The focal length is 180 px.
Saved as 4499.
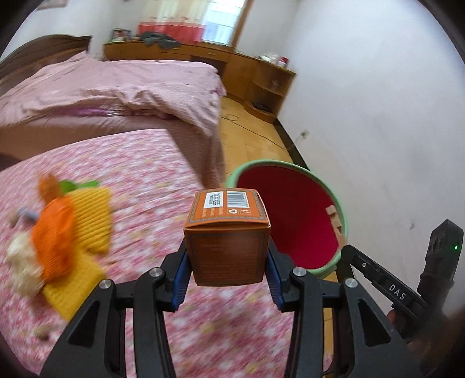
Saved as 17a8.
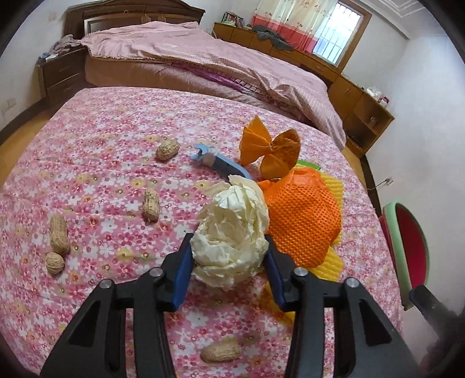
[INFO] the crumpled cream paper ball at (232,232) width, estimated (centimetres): 4.3
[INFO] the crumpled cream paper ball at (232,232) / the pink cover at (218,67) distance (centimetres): 79.6
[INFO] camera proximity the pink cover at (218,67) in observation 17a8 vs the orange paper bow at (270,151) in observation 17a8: orange paper bow
